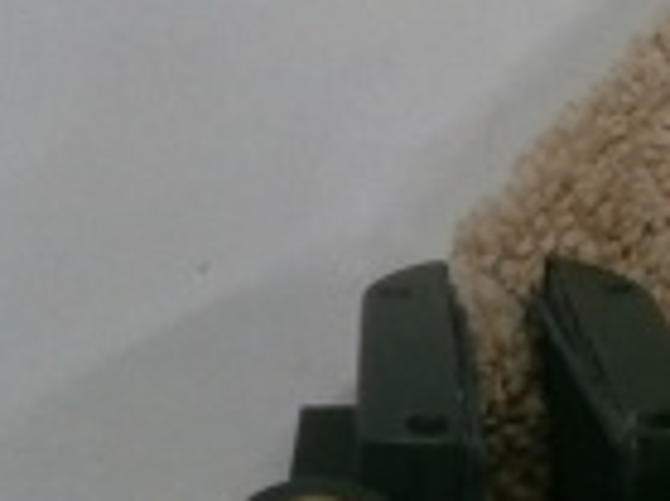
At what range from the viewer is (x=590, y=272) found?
9.5 cm

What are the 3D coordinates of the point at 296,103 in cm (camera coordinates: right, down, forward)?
(-0.5, -1.8, 13.1)

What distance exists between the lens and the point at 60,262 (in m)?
0.118

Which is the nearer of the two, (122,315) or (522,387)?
(522,387)

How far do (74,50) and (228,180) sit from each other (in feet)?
0.085

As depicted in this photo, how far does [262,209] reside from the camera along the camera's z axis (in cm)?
12.4

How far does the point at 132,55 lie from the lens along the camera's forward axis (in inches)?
5.18

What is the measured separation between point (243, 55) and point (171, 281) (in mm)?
32

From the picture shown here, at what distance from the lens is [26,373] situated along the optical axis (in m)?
0.112

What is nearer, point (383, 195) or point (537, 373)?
point (537, 373)

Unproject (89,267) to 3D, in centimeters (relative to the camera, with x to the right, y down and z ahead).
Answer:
(-2.7, 0.2, 11.8)

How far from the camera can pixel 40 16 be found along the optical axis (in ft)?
0.436

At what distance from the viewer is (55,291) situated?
11.6cm

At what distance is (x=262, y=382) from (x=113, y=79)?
43 millimetres

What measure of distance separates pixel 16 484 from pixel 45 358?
1.4cm

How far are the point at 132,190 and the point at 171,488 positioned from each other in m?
0.036

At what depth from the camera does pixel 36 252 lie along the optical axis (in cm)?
11.8

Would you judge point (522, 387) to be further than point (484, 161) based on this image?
No

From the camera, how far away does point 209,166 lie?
0.125 m

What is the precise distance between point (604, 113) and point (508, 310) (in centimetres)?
2.5

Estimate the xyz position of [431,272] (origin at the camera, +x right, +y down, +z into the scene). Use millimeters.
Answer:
(9, 2, 98)
